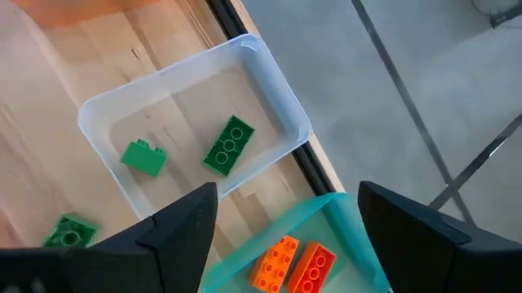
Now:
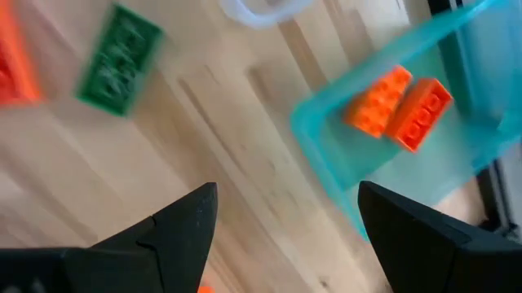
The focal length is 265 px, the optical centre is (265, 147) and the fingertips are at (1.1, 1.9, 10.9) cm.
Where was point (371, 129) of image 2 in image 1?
[269, 289]
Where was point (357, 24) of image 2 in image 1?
[255, 204]
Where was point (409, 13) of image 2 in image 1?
[295, 194]
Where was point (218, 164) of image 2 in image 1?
out of view
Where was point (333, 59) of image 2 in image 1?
[238, 230]
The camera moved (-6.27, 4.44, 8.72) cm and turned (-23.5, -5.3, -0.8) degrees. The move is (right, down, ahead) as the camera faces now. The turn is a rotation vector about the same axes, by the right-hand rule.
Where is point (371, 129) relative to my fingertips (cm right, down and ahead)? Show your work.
Match in image 1: (269, 289)
Lens distortion: small
With the camera's turn undone = (269, 289) rotated by (23.5, 5.3, 0.8) degrees = (291, 169)
Shift in x = 291 - 371 = -80 px
Pixels from centre = 291 - 265 = 26 px
Depth = (focal length * move right - pixels from centre * move ahead) / shift = (265 * (-6.27) - 26 * 8.72) / (-80) = (-1661.55 - 226.72) / (-80) = -1888.27 / (-80) = 23.6 cm
Right of the camera = (x - centre x) * depth / focal length = (371 - 265) * 23.6 / 265 = 9.4 cm
Down from the camera = (y - centre y) * depth / focal length = (129 - 147) * 23.6 / 265 = -1.6 cm
Offset = (right, down, depth) - fingertips = (9.4, -1.6, 23.6) - (1.1, 1.9, 10.9) = (8.3, -3.5, 12.7) cm
Between the fingers? no
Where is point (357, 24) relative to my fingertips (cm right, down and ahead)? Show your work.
Match in image 1: (255, 204)
Lens distortion: small
With the camera's turn undone = (255, 204) rotated by (23.5, 5.3, 0.8) degrees = (280, 94)
Shift in x = 280 - 357 = -77 px
Pixels from centre = 280 - 265 = 15 px
Depth = (focal length * move right - pixels from centre * move ahead) / shift = (265 * (-6.27) - 15 * 8.72) / (-77) = (-1661.55 - 130.8) / (-77) = -1792.35 / (-77) = 23.3 cm
Right of the camera: about 8.2 cm
Down from the camera: about -10.9 cm
Offset = (right, down, depth) - fingertips = (8.2, -10.9, 23.3) - (1.1, 1.9, 10.9) = (7.1, -12.8, 12.4) cm
Between the fingers? no
